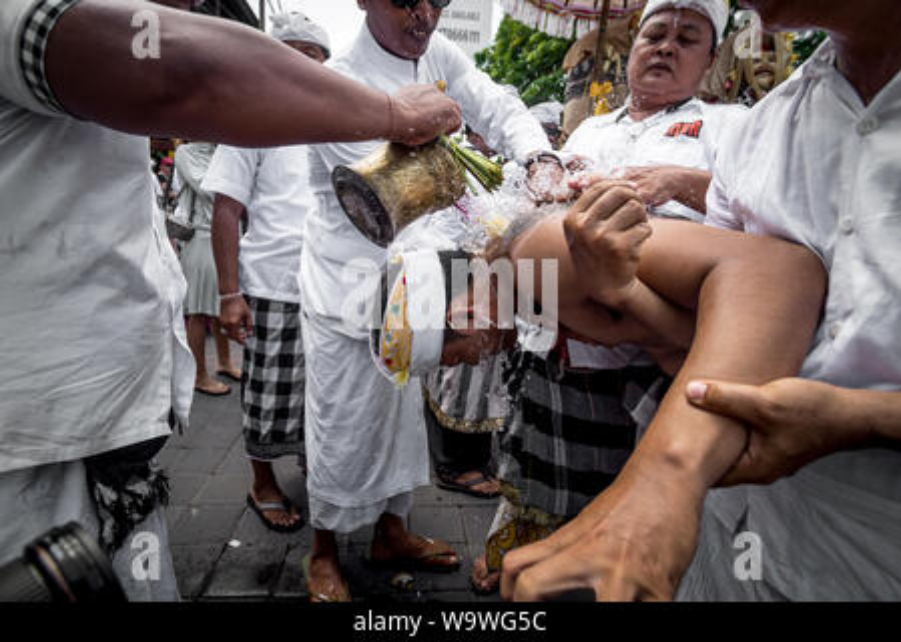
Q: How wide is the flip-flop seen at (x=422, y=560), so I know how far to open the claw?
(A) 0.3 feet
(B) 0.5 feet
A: A
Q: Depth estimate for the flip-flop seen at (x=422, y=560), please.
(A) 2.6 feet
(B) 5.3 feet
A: B
